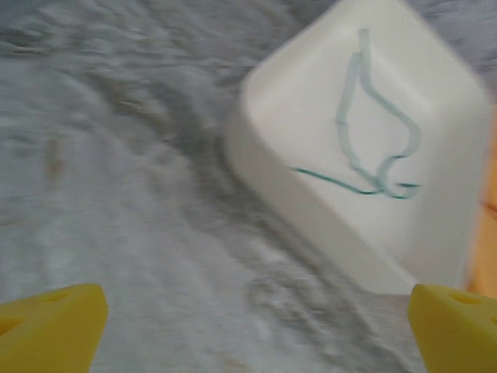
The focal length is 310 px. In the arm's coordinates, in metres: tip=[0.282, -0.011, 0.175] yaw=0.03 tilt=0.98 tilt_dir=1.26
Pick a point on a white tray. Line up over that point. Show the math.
White tray: at (392, 244)
Where the gripper would land: (158, 321)
Offset right in the picture ≈ 0.243 m
Offset up in the picture ≈ 0.082 m
Picture right, in the arm's axes = (cos(yaw), sin(yaw)) = (cos(0.03), sin(0.03)) = (1.000, 0.030)
Picture up, in the arm's axes = (-sin(yaw), cos(yaw)) = (-0.030, 1.000)
Move = offset right × picture right + offset up × picture up = 0.243 × (1.000, 0.030) + 0.082 × (-0.030, 1.000) = (0.241, 0.089) m
Goal = tip + move = (0.282, -0.011) + (0.241, 0.089) = (0.523, 0.078) m
Distance to move = √(0.241² + 0.089²) = 0.257 m
Lined up before the move (within 0.02 m)? 0.257 ≥ 0.02, so no
